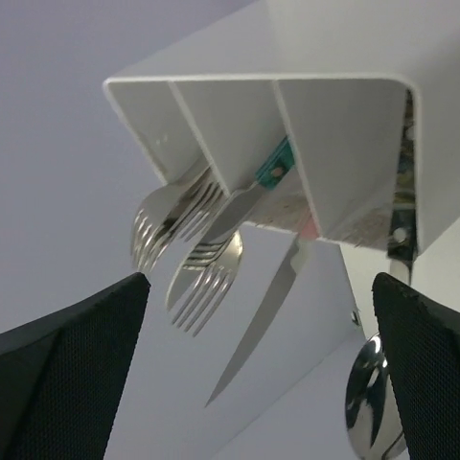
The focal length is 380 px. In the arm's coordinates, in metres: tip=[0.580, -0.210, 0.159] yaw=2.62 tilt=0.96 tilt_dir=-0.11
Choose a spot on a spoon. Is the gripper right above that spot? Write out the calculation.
Spoon: at (372, 402)
Where the gripper would land: (400, 187)
Gap right in the picture ~ 0.065 m, after correcting for the viewing angle (in raw pixels, the point is left of the landing spot)
Gap up in the picture ~ -0.047 m
Picture right, in the arm's axes = (cos(yaw), sin(yaw)) = (cos(2.62), sin(2.62)) = (-0.867, 0.498)
Picture up, in the arm's axes = (-sin(yaw), cos(yaw)) = (-0.498, -0.867)
Move = gap right * picture right + gap up * picture up = 0.065 * (-0.867, 0.498) + (-0.047) * (-0.498, -0.867) = (-0.033, 0.073) m
New position = tip + move = (0.580, -0.210) + (-0.033, 0.073) = (0.547, -0.137) m
Length of the move = sqrt((-0.033)**2 + 0.073**2) = 0.080 m
Lined up (within 0.02 m)? 0.080 >= 0.02, so no
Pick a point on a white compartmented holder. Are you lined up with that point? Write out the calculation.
White compartmented holder: at (348, 144)
Where the gripper would land: (400, 187)
Gap right in the picture ~ -0.032 m
Gap up in the picture ~ 0.001 m
Picture right, in the arm's axes = (cos(yaw), sin(yaw)) = (cos(2.62), sin(2.62)) = (-0.867, 0.498)
Picture up, in the arm's axes = (-sin(yaw), cos(yaw)) = (-0.498, -0.867)
Move = gap right * picture right + gap up * picture up = -0.032 * (-0.867, 0.498) + 0.001 * (-0.498, -0.867) = (0.027, -0.017) m
New position = tip + move = (0.580, -0.210) + (0.027, -0.017) = (0.607, -0.227) m
Length of the move = sqrt(0.027**2 + (-0.017)**2) = 0.032 m
Lined up (within 0.02 m)? 0.032 >= 0.02, so no
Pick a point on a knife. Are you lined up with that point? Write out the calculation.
Knife: at (262, 316)
Where the gripper would land: (400, 187)
Gap right in the picture ~ -0.003 m
Gap up in the picture ~ -0.070 m
Picture right, in the arm's axes = (cos(yaw), sin(yaw)) = (cos(2.62), sin(2.62)) = (-0.867, 0.498)
Picture up, in the arm's axes = (-sin(yaw), cos(yaw)) = (-0.498, -0.867)
Move = gap right * picture right + gap up * picture up = -0.003 * (-0.867, 0.498) + (-0.070) * (-0.498, -0.867) = (0.037, 0.059) m
New position = tip + move = (0.580, -0.210) + (0.037, 0.059) = (0.617, -0.151) m
Length of the move = sqrt(0.037**2 + 0.059**2) = 0.070 m
Lined up (within 0.02 m)? 0.070 >= 0.02, so no
